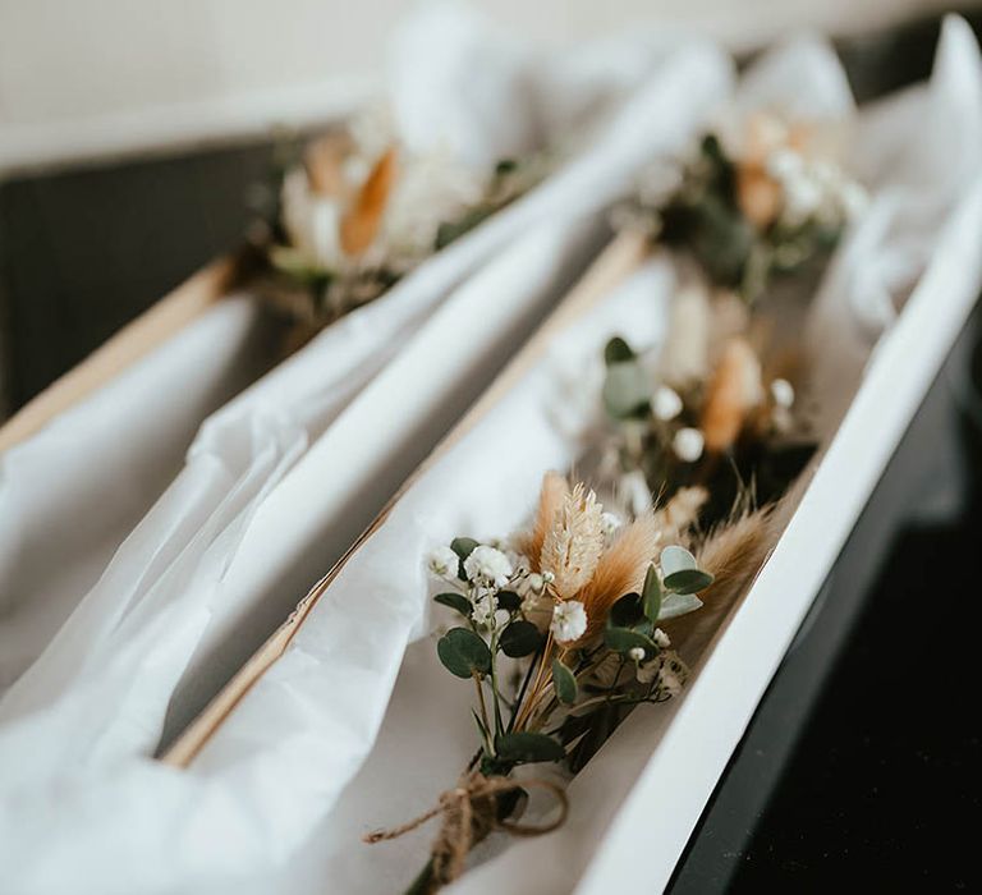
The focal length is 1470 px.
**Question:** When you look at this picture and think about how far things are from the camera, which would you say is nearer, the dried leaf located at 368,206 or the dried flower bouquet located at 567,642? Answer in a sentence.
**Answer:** For the dried leaf located at 368,206 versus the dried flower bouquet located at 567,642, closer to the camera is the dried flower bouquet.

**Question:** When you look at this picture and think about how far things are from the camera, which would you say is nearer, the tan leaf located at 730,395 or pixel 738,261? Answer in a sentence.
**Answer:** For the tan leaf located at 730,395 versus pixel 738,261, closer to the camera is the tan leaf located at 730,395.

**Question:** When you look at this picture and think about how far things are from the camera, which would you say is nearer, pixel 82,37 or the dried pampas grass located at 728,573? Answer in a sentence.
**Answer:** For pixel 82,37 versus the dried pampas grass located at 728,573, closer to the camera is the dried pampas grass located at 728,573.

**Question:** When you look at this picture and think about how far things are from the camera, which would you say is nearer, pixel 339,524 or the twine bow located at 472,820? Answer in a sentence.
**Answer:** For pixel 339,524 versus the twine bow located at 472,820, closer to the camera is the twine bow located at 472,820.

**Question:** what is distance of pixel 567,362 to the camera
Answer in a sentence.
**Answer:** From where the picture was taken, pixel 567,362 is about 45.3 cm away.

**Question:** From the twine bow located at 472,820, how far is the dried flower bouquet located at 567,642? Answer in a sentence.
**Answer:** The 3D distance between the twine bow located at 472,820 and the dried flower bouquet located at 567,642 comes to 4.9 cm.

